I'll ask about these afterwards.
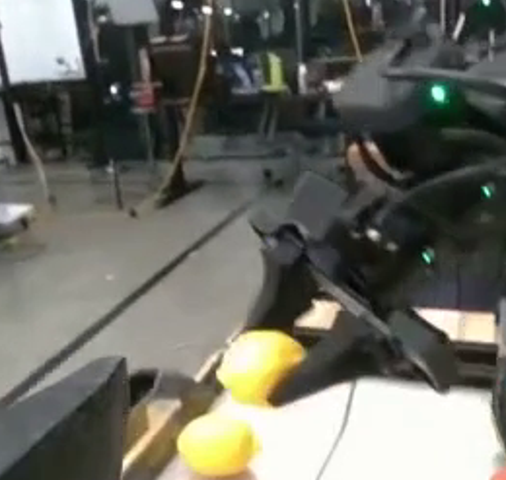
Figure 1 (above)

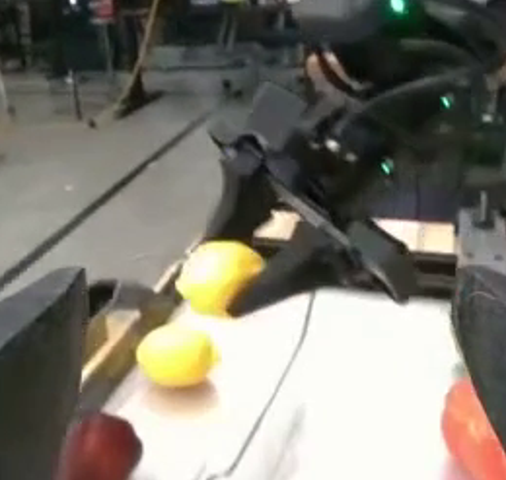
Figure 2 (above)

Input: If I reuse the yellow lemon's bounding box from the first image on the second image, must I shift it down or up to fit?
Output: up
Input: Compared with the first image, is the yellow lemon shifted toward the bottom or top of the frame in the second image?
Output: top
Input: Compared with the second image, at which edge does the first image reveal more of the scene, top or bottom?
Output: top
